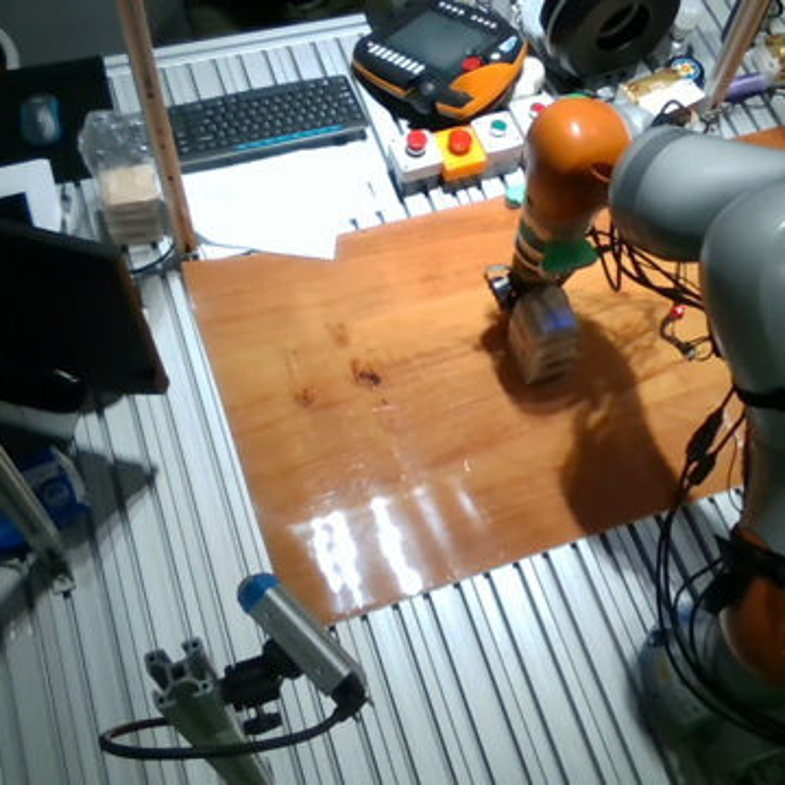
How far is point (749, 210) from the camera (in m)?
0.850
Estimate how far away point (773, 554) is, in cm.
94.5
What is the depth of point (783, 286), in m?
0.824
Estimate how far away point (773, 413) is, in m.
0.907
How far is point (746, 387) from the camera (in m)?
0.915
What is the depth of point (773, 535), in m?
0.945
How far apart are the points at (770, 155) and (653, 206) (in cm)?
12.1
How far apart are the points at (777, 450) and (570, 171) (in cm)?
41.4
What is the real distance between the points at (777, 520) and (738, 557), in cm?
6.2
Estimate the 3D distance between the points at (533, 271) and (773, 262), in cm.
58.9
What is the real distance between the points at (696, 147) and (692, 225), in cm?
8.0
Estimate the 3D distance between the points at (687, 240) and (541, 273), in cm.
40.6
